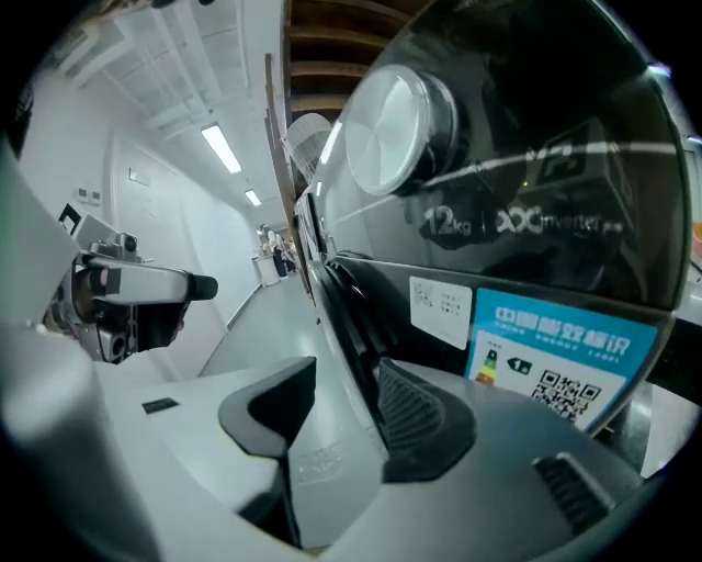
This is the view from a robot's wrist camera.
Question: What's the distance from my viewpoint to the point at (x=215, y=278)? No need to be exact.
Answer: 6 feet

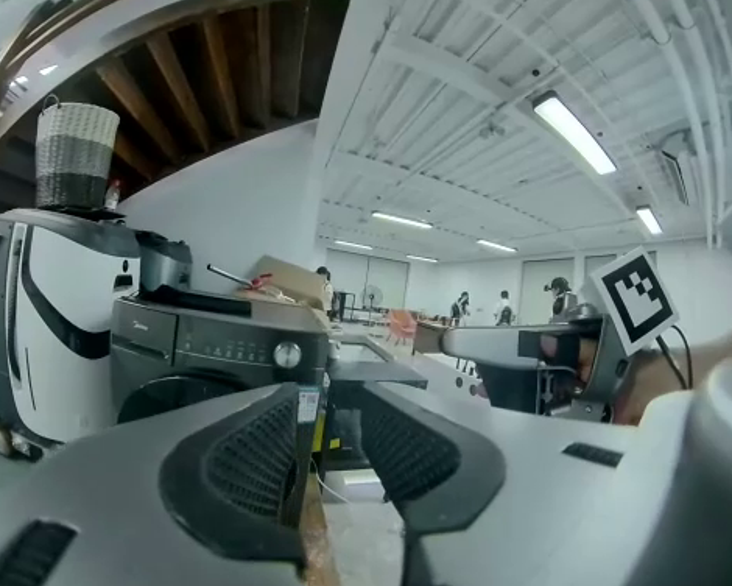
Question: What's the distance from my viewpoint to the point at (x=237, y=222)? No need to be exact.
Answer: 6 feet

